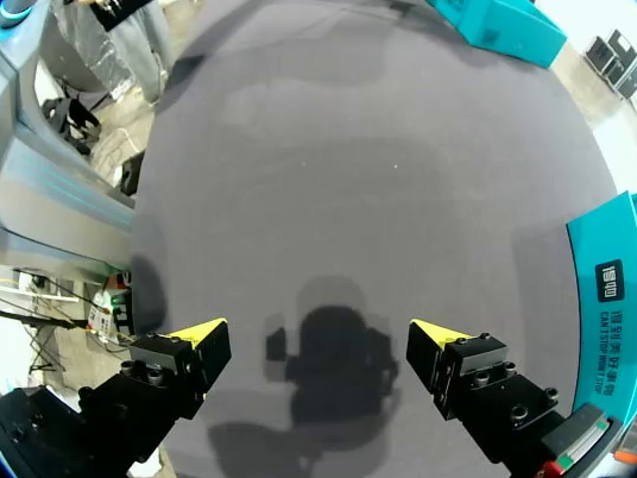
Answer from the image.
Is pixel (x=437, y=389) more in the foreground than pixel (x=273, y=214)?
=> Yep
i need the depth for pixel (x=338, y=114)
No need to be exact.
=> About 30 centimetres
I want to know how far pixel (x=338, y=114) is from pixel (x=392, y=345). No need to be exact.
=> About 29 centimetres
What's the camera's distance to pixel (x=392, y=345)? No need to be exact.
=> About 23 centimetres
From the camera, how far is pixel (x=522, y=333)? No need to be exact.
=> About 22 centimetres
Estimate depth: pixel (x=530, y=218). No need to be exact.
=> About 25 centimetres
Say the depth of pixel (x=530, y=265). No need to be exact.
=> About 24 centimetres
